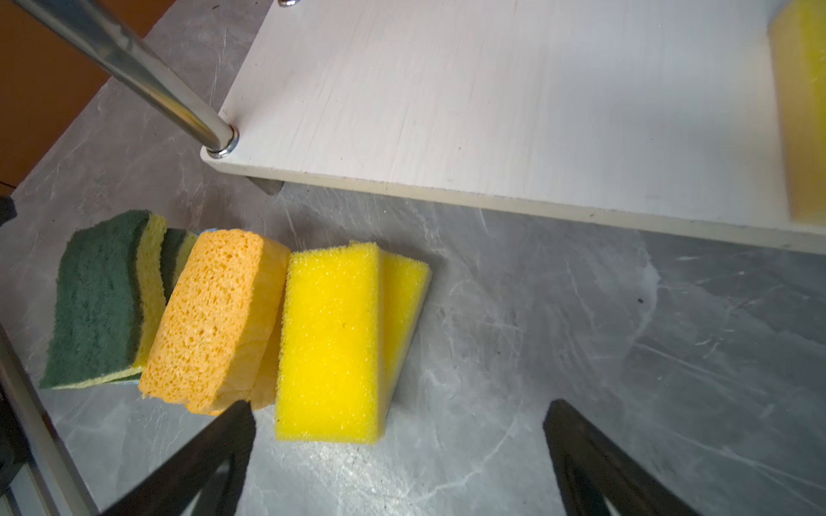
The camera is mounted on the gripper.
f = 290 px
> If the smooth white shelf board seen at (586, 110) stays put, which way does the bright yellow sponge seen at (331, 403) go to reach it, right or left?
right
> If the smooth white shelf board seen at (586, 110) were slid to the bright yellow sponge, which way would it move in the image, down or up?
down
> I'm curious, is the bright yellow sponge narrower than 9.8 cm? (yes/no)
yes
